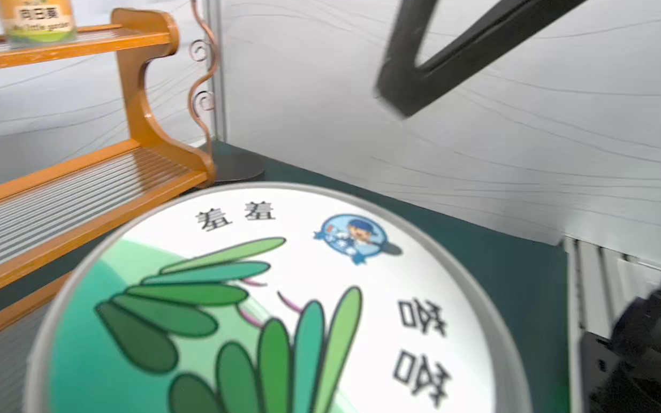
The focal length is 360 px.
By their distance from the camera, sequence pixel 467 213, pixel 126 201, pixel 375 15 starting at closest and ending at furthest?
1. pixel 126 201
2. pixel 375 15
3. pixel 467 213

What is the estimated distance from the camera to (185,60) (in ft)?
2.39

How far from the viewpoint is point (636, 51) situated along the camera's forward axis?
1.673 ft

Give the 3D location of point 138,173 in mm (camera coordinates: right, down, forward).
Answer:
(-217, -35, 378)

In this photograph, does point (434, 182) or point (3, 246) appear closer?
point (3, 246)

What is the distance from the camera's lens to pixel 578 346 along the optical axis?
46.2cm

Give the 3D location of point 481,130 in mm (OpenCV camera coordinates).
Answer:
(241, -119, 627)

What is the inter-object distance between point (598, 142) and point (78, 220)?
671 millimetres

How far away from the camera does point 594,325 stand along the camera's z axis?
1.623 feet

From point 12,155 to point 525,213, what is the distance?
2.712ft

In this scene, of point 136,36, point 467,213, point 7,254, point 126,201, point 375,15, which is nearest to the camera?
point 7,254

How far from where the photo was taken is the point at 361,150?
73.2 cm

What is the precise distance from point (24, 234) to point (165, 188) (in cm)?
12.4

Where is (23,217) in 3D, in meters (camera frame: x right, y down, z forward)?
(-0.281, 0.010, 0.293)

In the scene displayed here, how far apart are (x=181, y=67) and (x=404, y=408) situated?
800mm

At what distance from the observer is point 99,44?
27.7cm

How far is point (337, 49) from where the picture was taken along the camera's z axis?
67.3 centimetres

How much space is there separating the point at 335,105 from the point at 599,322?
0.50 metres

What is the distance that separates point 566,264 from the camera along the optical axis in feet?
1.94

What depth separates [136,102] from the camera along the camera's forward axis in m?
0.40

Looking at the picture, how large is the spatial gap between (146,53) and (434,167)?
0.51 metres

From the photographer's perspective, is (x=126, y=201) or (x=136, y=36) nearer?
(x=136, y=36)
